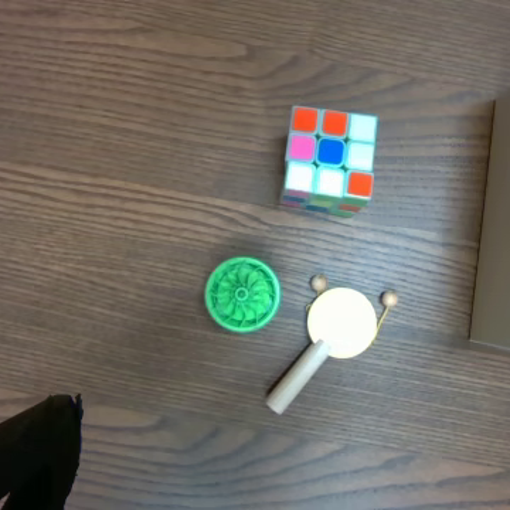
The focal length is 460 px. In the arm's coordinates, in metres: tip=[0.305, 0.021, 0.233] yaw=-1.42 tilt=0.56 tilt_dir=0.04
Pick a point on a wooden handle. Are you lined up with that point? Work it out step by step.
Wooden handle: at (310, 360)
Where the gripper would land: (283, 337)
Gap right in the picture ≈ 0.019 m
Gap up in the picture ≈ -0.015 m
Picture right, in the arm's axes = (cos(yaw), sin(yaw)) = (cos(-1.42), sin(-1.42)) = (0.150, -0.989)
Picture up, in the arm's axes = (-sin(yaw), cos(yaw)) = (0.989, 0.150)
Move = gap right × picture right + gap up × picture up = 0.019 × (0.150, -0.989) + (-0.015) × (0.989, 0.150) = (-0.012, -0.021) m
New position = tip + move = (0.305, 0.021) + (-0.012, -0.021) = (0.293, 0.000) m
Distance to move = √((-0.012)² + (-0.021)²) = 0.024 m
Lined up (within 0.02 m)? 0.024 ≥ 0.02, so no
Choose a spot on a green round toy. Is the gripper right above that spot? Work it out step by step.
Green round toy: at (244, 285)
Where the gripper would land: (283, 337)
Gap right in the picture ≈ -0.028 m
Gap up in the picture ≈ 0.037 m
Picture right, in the arm's axes = (cos(yaw), sin(yaw)) = (cos(-1.42), sin(-1.42)) = (0.150, -0.989)
Picture up, in the arm's axes = (-sin(yaw), cos(yaw)) = (0.989, 0.150)
Move = gap right × picture right + gap up × picture up = -0.028 × (0.150, -0.989) + 0.037 × (0.989, 0.150) = (0.032, 0.033) m
New position = tip + move = (0.305, 0.021) + (0.032, 0.033) = (0.337, 0.054) m
Distance to move = √(0.032² + 0.033²) = 0.046 m
Lined up (within 0.02 m)? 0.046 ≥ 0.02, so no
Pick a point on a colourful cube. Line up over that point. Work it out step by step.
Colourful cube: at (329, 179)
Where the gripper would land: (283, 337)
Gap right in the picture ≈ 0.027 m
Gap up in the picture ≈ 0.102 m
Picture right, in the arm's axes = (cos(yaw), sin(yaw)) = (cos(-1.42), sin(-1.42)) = (0.150, -0.989)
Picture up, in the arm's axes = (-sin(yaw), cos(yaw)) = (0.989, 0.150)
Move = gap right × picture right + gap up × picture up = 0.027 × (0.150, -0.989) + 0.102 × (0.989, 0.150) = (0.105, -0.011) m
New position = tip + move = (0.305, 0.021) + (0.105, -0.011) = (0.410, 0.010) m
Distance to move = √(0.105² + (-0.011)²) = 0.106 m
Already lined up (within 0.02 m)? 0.106 ≥ 0.02, so no
